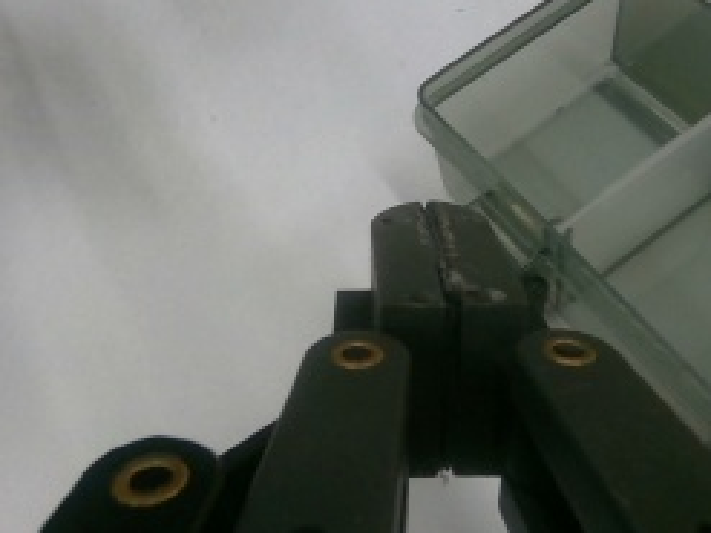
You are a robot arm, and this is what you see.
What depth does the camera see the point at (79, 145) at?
22.7 cm.
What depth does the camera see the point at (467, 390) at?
8.2 cm.
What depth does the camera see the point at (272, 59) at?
22.2 cm.
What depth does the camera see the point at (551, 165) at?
17.5 cm.
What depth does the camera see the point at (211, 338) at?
17.9 cm.
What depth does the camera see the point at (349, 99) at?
20.5 cm.
